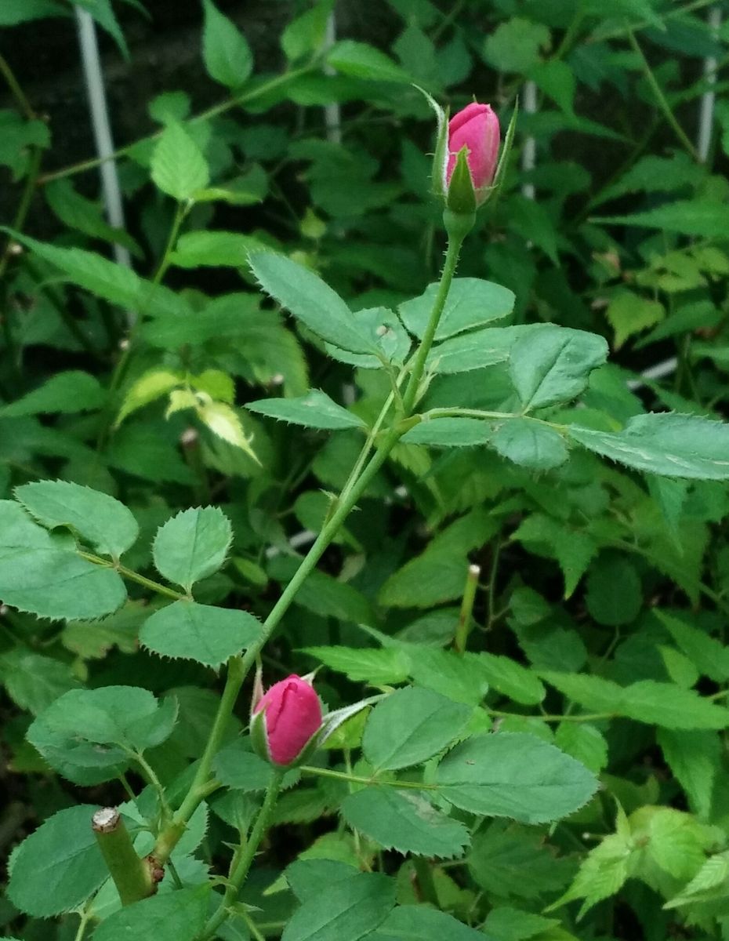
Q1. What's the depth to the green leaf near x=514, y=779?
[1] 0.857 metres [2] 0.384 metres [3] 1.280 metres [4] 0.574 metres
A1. 2

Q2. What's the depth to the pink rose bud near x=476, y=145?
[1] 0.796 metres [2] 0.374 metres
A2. 2

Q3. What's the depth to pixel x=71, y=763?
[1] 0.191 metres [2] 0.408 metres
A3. 2

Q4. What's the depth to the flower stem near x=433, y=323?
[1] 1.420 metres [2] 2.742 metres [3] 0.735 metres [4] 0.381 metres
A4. 4

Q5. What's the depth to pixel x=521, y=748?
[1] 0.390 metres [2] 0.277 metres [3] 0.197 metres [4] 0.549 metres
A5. 1

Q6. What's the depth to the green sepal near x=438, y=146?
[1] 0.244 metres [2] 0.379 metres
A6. 2

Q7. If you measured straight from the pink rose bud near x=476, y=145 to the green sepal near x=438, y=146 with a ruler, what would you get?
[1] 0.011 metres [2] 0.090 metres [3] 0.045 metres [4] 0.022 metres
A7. 1

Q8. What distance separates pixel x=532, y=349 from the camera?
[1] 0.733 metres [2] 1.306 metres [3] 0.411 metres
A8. 3

